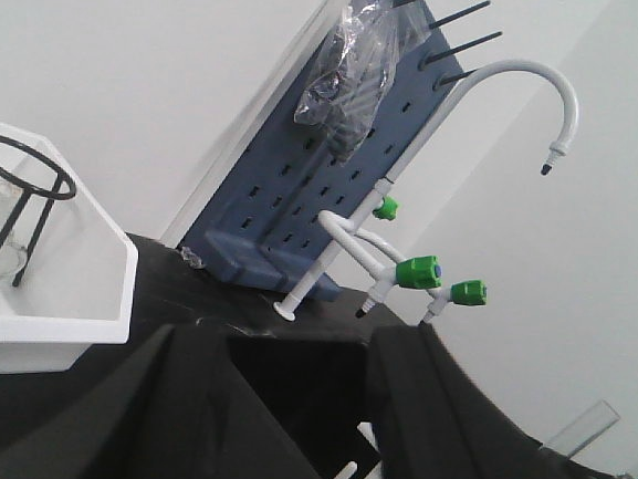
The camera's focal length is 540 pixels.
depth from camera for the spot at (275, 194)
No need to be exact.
89 cm
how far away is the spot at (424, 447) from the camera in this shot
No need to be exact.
8 cm
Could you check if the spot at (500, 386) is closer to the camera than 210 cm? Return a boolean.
True
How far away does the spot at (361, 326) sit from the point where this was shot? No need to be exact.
115 cm
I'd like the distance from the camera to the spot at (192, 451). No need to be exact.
8 cm
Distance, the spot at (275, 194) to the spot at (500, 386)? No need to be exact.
85 cm
